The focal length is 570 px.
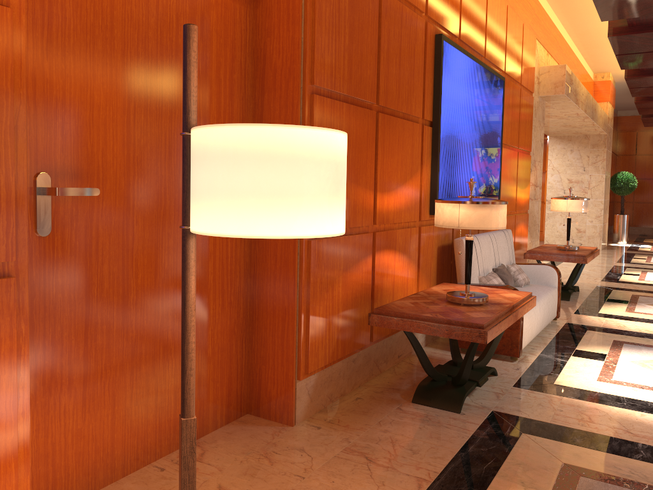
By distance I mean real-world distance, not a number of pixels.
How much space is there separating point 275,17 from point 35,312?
1928 mm

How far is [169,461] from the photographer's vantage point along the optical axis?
2.72 metres

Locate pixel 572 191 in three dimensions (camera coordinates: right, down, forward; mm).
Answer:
(5993, -745, 13739)

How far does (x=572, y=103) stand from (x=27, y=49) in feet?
27.9

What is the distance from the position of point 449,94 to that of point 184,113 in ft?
12.8

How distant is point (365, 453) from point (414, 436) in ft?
1.13

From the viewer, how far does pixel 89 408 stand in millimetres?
2395

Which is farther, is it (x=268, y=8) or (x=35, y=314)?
(x=268, y=8)

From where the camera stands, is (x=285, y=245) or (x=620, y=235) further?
(x=620, y=235)

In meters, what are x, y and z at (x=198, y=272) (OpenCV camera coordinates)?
(-0.66, 0.26, 2.91)

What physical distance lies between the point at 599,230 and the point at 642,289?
5.97 metres

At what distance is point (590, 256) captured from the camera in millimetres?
6914

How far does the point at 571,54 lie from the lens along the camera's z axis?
34.1 ft

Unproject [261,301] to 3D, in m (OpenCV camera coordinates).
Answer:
(-0.37, 0.45, 3.23)

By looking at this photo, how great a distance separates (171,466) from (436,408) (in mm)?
1604

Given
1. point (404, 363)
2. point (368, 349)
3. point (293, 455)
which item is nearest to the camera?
point (293, 455)

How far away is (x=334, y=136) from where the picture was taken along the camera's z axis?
39.8 inches

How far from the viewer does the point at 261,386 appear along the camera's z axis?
325 cm

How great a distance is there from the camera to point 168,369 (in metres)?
2.77

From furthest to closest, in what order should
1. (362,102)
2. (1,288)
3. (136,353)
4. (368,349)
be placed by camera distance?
(368,349) > (362,102) > (136,353) > (1,288)

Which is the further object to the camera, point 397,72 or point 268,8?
point 397,72

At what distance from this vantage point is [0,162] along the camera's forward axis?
166 cm

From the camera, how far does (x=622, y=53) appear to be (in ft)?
25.8
